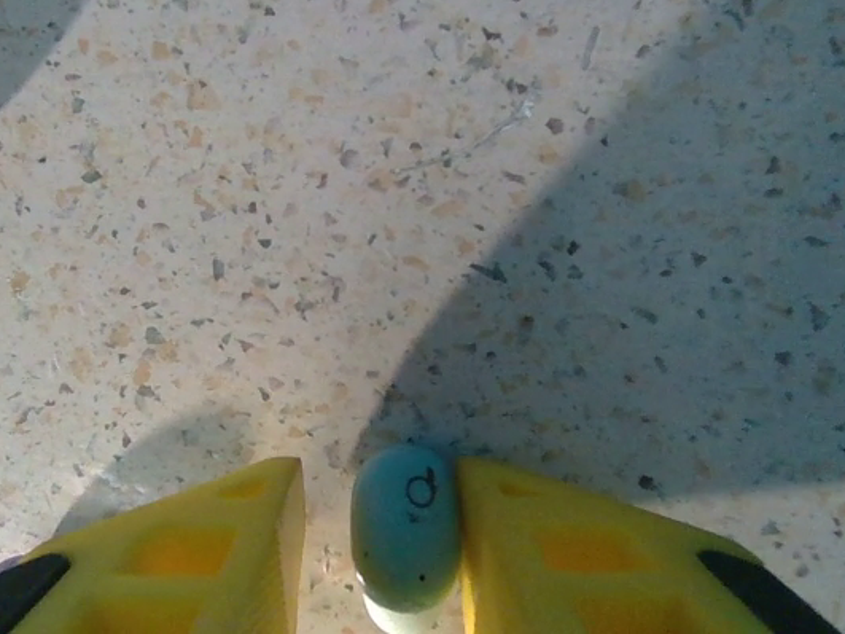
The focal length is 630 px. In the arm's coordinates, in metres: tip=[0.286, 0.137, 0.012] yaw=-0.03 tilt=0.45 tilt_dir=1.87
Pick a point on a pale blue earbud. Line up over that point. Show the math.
Pale blue earbud: at (406, 513)
Where the gripper would land: (377, 489)
Offset right in the picture ≈ 0.005 m
Offset up in the picture ≈ 0.001 m
Picture right, in the arm's axes = (cos(yaw), sin(yaw)) = (cos(-0.03), sin(-0.03)) = (1.000, -0.030)
Picture up, in the arm's axes = (-sin(yaw), cos(yaw)) = (0.030, 1.000)
Move = offset right × picture right + offset up × picture up = 0.005 × (1.000, -0.030) + 0.001 × (0.030, 1.000) = (0.005, 0.001) m
Target = tip + move = (0.286, 0.137) + (0.005, 0.001) = (0.291, 0.138) m
Distance to move = √(0.005² + 0.001²) = 0.005 m
Already lined up (within 0.02 m)? 0.005 < 0.02, so yes
